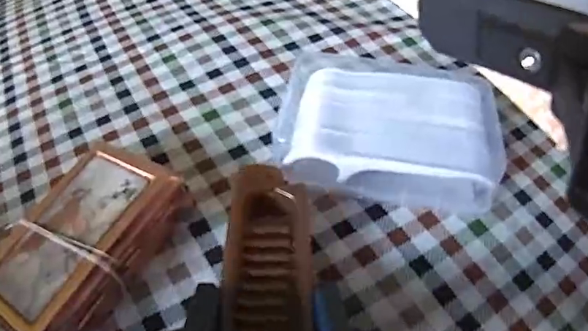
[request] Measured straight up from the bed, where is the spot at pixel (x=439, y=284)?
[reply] around 0.0 cm
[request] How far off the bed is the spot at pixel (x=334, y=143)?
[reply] around 2.0 cm
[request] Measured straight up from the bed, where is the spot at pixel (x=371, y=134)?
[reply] around 2.2 cm
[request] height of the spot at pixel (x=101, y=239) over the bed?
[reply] around 1.7 cm
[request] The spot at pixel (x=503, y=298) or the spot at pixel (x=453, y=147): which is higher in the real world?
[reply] the spot at pixel (x=453, y=147)
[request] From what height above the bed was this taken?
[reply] around 12.4 cm
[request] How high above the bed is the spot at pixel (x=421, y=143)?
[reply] around 2.1 cm
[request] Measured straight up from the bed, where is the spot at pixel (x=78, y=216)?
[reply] around 1.7 cm
